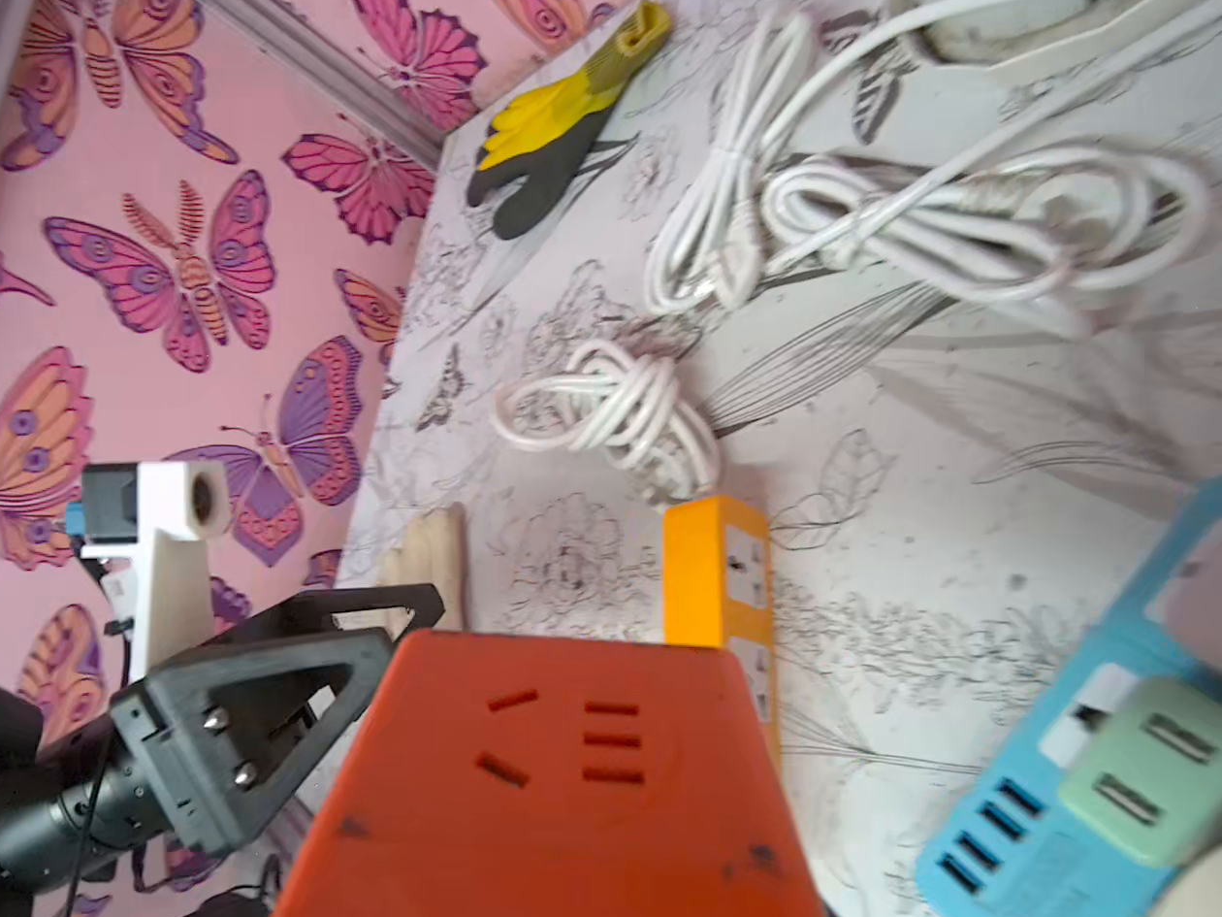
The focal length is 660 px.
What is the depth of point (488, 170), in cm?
59.5
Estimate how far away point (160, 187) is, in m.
0.653
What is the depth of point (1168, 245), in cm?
22.5
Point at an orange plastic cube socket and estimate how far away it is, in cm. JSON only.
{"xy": [539, 789], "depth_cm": 7.8}
